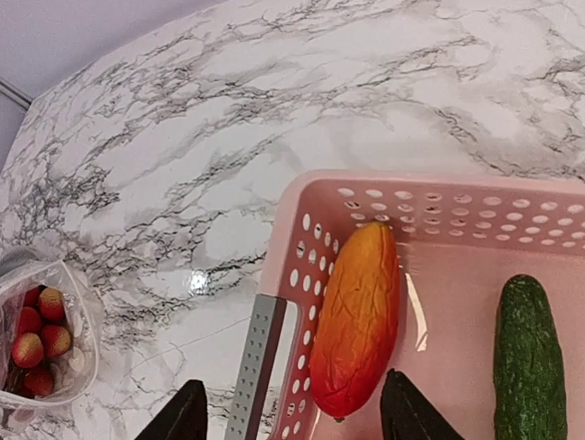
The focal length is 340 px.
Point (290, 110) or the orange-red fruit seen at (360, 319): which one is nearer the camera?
The orange-red fruit seen at (360, 319)

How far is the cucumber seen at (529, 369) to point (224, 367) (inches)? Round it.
8in

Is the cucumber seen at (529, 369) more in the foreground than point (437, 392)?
Yes

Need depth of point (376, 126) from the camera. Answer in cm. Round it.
26cm

